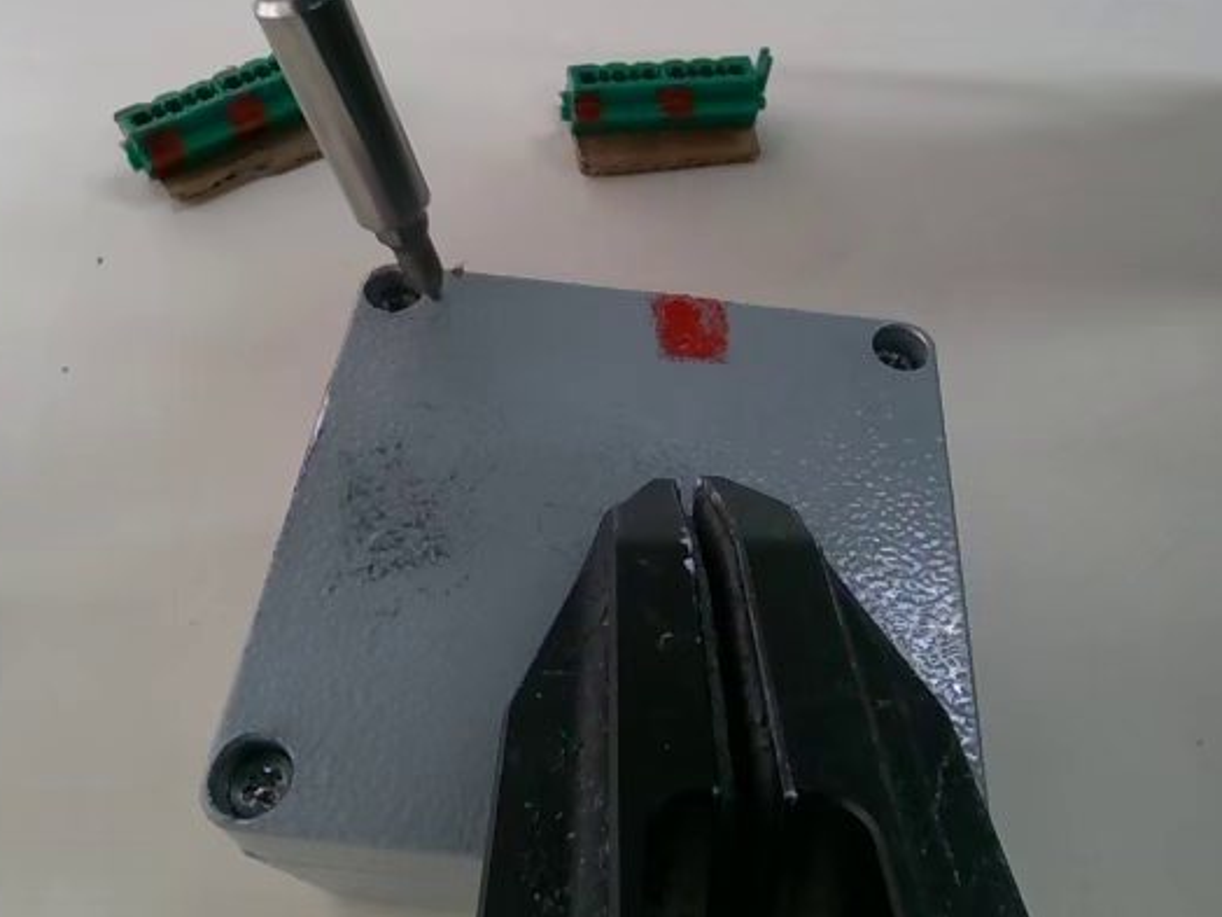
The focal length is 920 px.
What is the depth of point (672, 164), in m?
0.198
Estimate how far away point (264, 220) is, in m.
0.186
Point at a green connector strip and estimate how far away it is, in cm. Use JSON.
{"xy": [705, 89], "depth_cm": 19.3}
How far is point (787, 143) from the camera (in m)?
0.206
